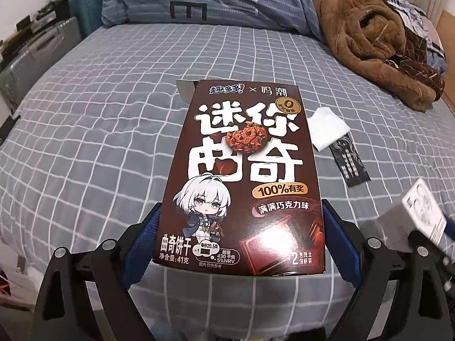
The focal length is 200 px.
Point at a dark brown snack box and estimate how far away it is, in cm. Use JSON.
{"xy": [238, 213], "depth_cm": 9.8}
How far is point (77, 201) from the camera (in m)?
0.197
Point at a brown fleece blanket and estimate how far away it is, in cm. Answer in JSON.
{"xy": [365, 35], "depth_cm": 53.0}
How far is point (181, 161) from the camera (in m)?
0.116
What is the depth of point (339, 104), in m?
0.407
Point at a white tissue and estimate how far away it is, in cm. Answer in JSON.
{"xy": [328, 128], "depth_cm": 32.5}
